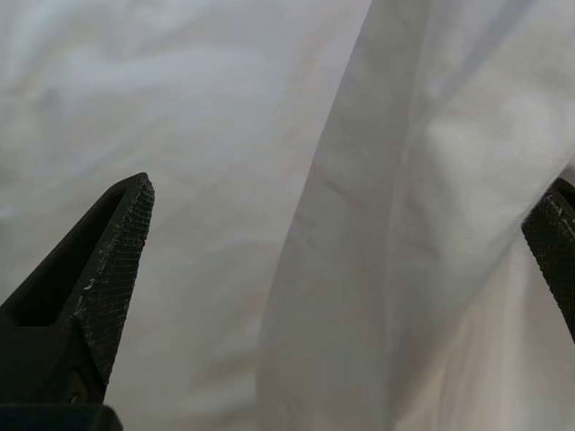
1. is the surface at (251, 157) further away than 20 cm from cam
Yes
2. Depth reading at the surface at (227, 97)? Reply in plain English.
23.8 cm from the camera.
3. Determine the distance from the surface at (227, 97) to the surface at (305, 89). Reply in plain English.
Straight line: 4.1 cm.
